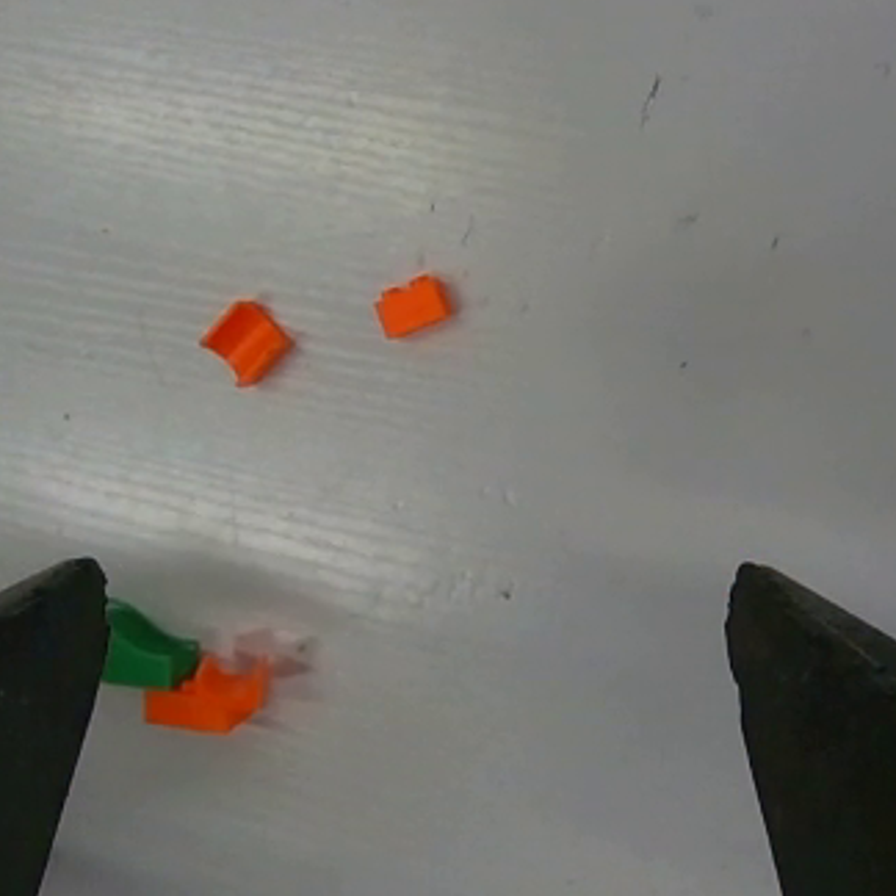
Prompt: How much lateral travel brings the tool tip in line with the curved orange lego at (247,336)? Report lengths in millimeters.
Response: left 47

Prompt: Is the green lego at (147,659) to the gripper's left or to its right?
Response: left

Prompt: Project the fingertip-to-curved orange lego at (247,336) vector onto the approach axis: how long is it? Report lengths in millimeters.
Response: 116

